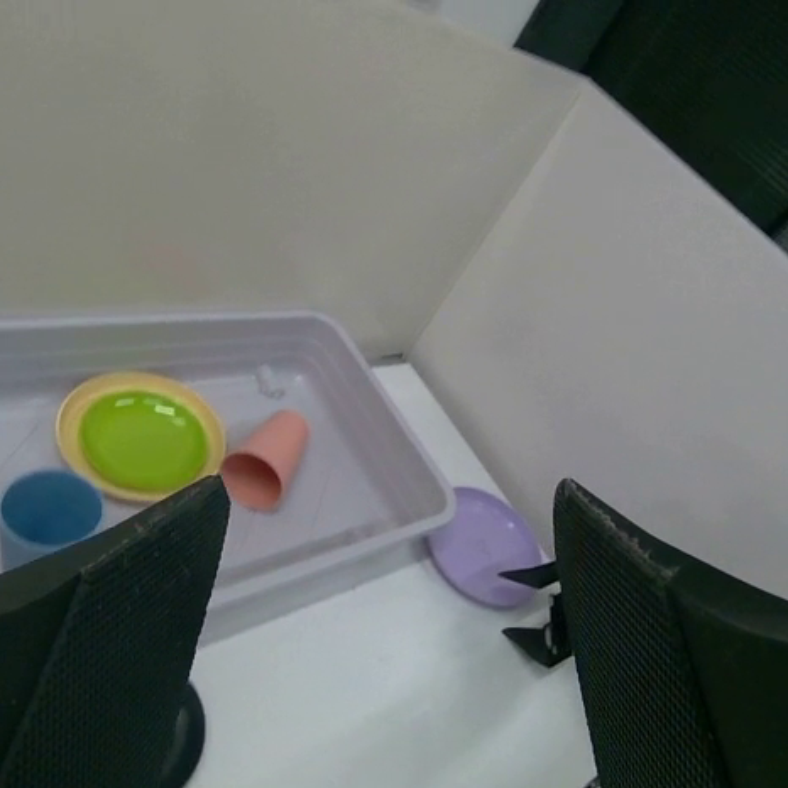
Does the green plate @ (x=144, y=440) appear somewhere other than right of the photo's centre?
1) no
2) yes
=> 2)
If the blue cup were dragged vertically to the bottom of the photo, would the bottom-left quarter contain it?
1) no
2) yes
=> 2)
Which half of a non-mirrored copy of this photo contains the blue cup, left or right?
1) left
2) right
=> 1)
